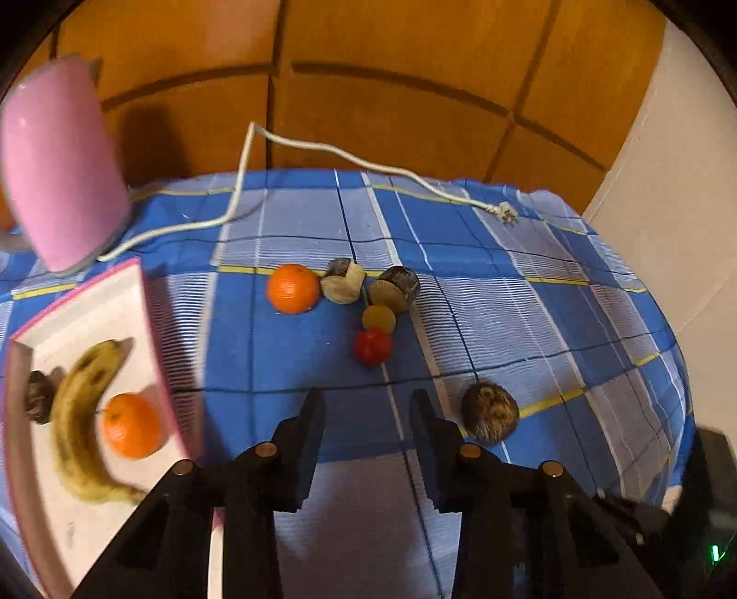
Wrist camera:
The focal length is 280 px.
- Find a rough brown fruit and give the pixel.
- (489, 414)
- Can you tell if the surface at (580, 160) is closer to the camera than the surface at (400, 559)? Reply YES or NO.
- NO.
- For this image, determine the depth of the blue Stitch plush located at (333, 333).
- I can't tell, because I don't see any blue Stitch plush.
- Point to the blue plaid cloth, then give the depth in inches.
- (530, 323), 10.5 in
